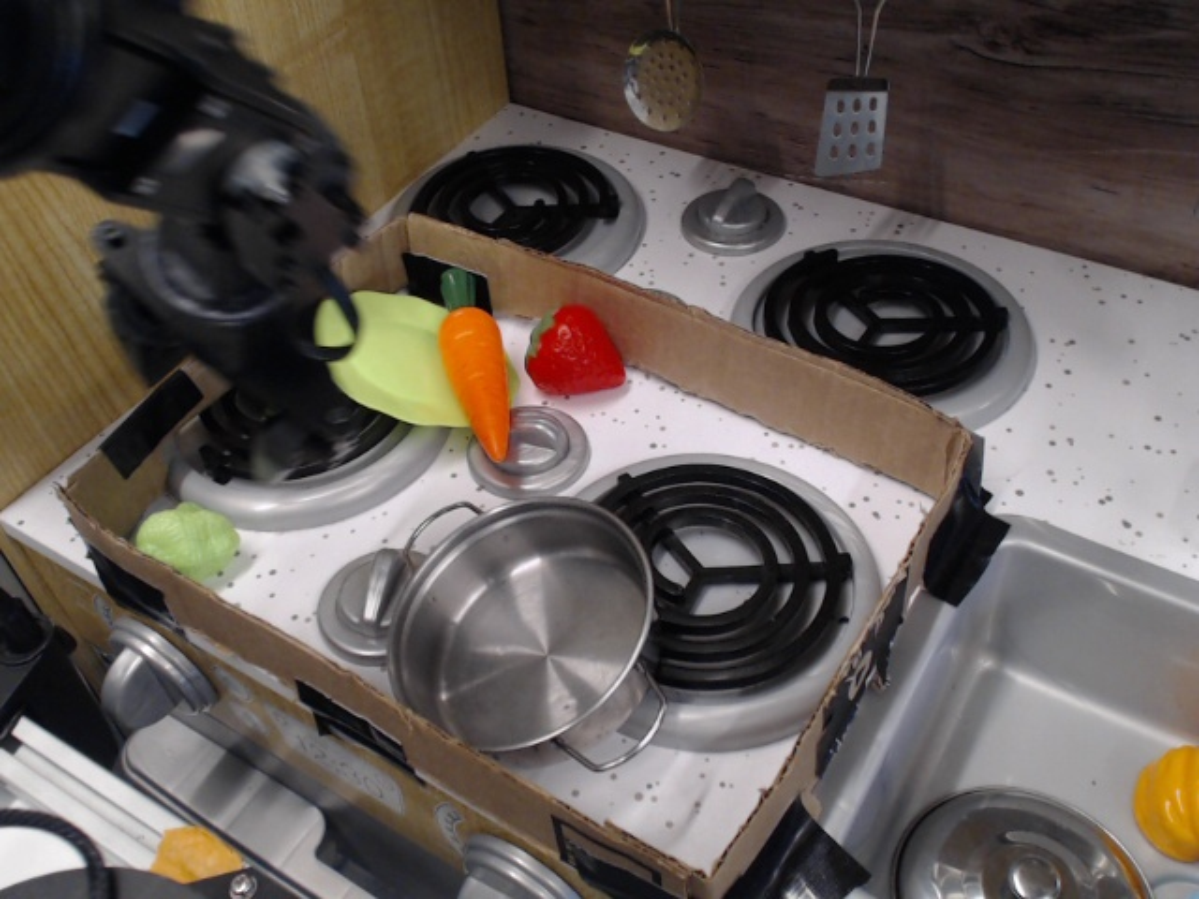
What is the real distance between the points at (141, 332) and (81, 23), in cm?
20.6
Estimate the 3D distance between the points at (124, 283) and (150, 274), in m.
0.064
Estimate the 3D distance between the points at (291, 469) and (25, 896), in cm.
15.2
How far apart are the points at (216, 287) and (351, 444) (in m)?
0.089
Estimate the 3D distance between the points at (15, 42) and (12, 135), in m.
0.014
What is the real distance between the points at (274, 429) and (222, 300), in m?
0.067
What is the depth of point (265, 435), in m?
0.367
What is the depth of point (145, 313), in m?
0.371
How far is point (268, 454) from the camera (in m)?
0.380
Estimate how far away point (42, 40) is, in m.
0.176
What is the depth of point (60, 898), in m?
0.269
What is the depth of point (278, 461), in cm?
38.0
